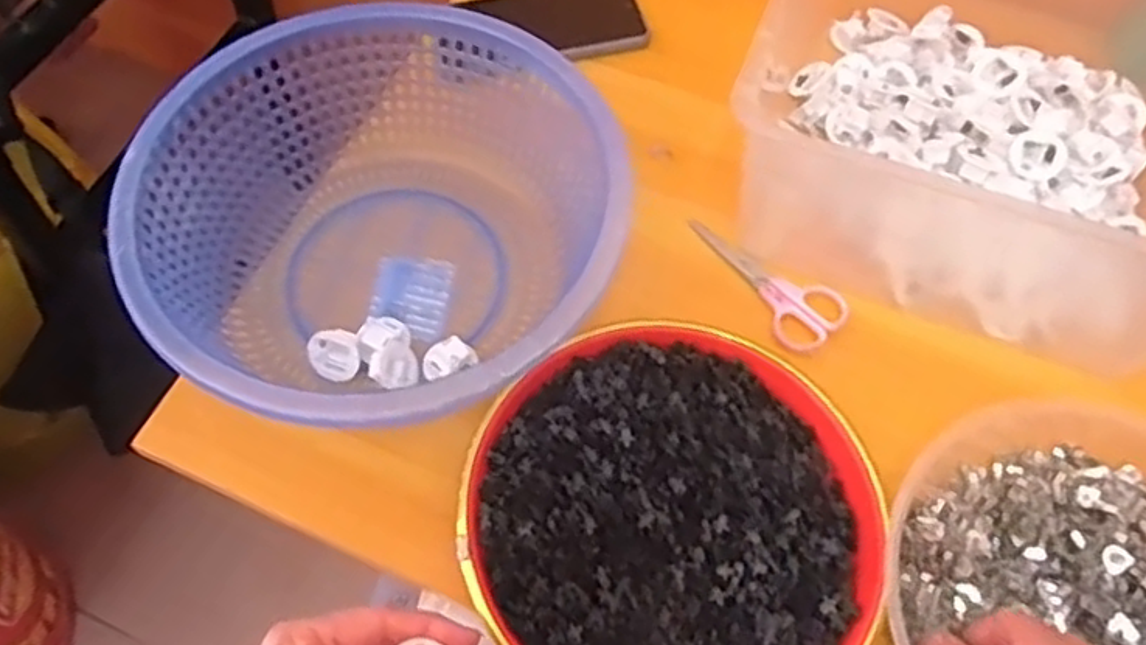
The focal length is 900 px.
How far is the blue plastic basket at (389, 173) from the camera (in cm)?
55.0
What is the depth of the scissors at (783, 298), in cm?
57.7
